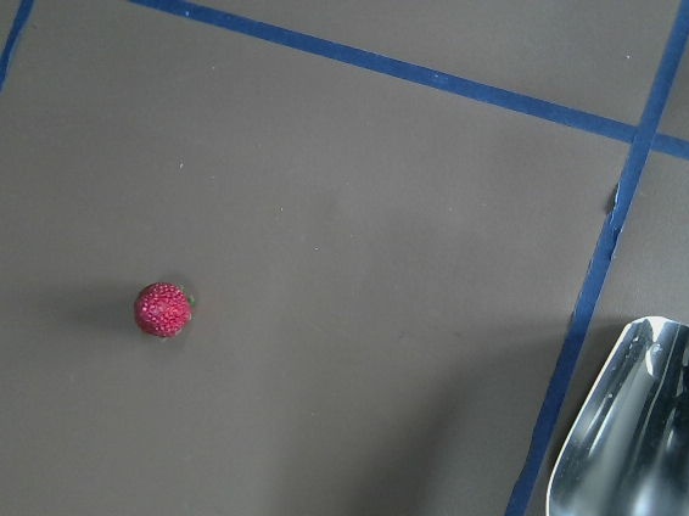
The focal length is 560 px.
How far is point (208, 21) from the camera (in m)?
0.351
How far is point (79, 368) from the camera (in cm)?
35.0
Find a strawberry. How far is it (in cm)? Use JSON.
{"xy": [163, 310], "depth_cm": 32.0}
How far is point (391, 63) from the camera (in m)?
0.334
